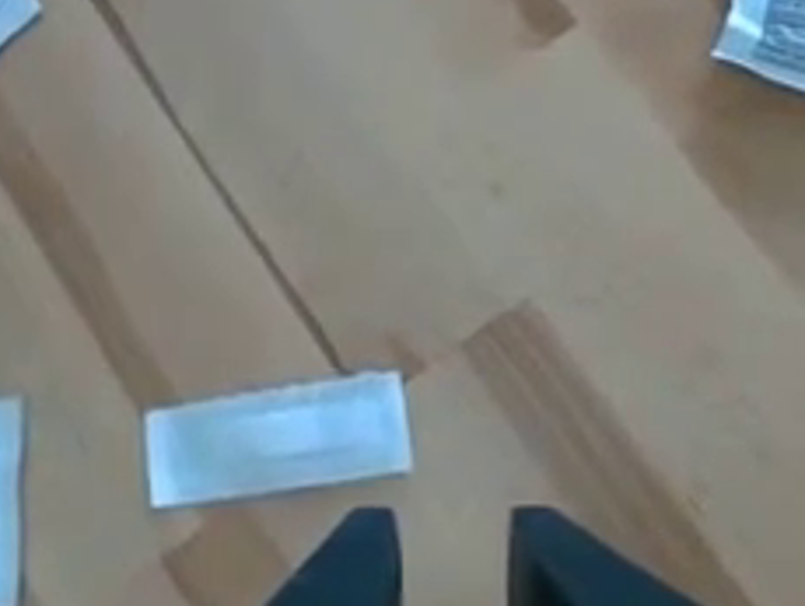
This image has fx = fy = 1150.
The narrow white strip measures 2.3 cm across.
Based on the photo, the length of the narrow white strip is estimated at 6.0 cm.
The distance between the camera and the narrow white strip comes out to 25.4 cm.
